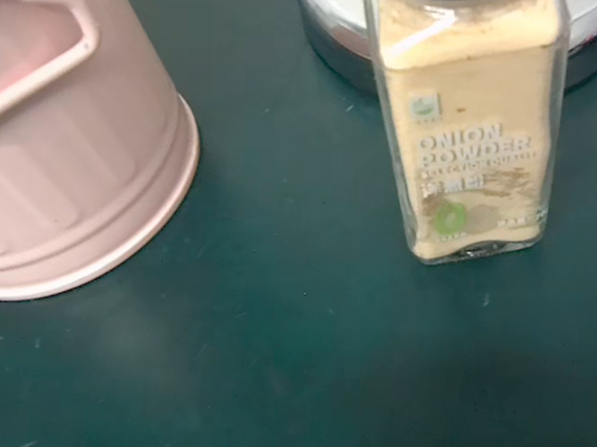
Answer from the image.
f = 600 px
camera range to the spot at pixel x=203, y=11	292mm.
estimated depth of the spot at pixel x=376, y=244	205mm.
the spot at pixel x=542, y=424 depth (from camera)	162mm.
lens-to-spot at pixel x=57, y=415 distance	198mm.
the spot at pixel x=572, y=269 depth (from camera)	184mm.
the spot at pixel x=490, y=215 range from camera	176mm.
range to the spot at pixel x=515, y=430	163mm.
